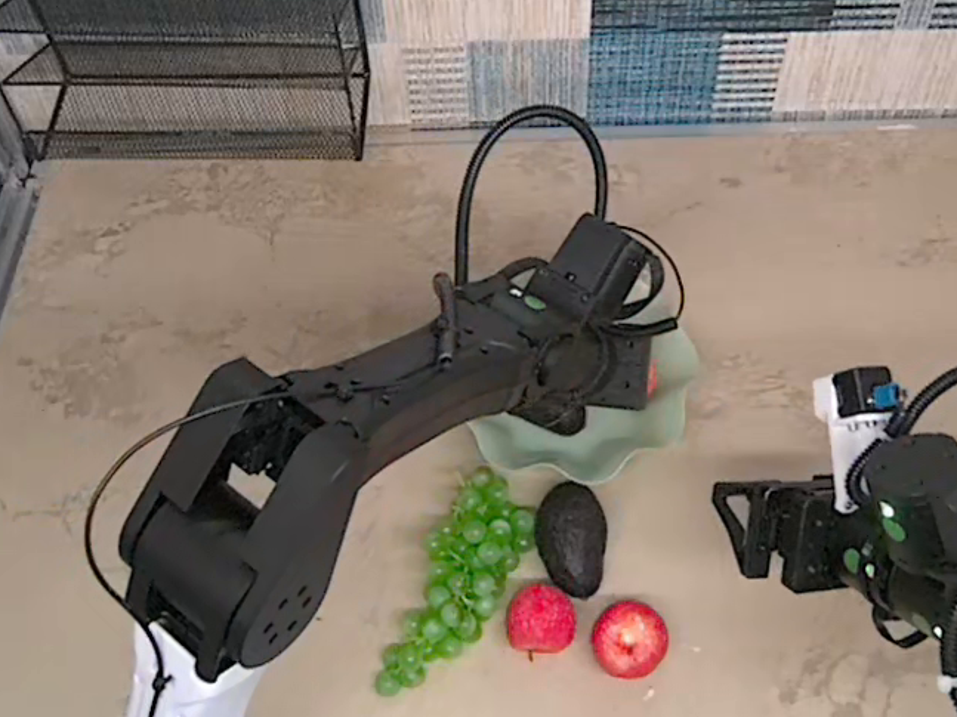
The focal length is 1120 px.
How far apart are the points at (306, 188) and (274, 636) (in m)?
0.692
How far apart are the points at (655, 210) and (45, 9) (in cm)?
64.6
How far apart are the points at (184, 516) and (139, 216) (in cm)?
67.9
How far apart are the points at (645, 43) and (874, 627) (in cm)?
66.5
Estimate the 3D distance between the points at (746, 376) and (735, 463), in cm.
10.8
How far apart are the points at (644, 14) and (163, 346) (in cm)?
58.6
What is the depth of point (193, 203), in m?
1.188
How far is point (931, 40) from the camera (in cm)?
119.5
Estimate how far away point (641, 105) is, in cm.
126.3
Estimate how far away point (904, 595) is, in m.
0.668
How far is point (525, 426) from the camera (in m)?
0.983
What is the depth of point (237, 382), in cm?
56.4
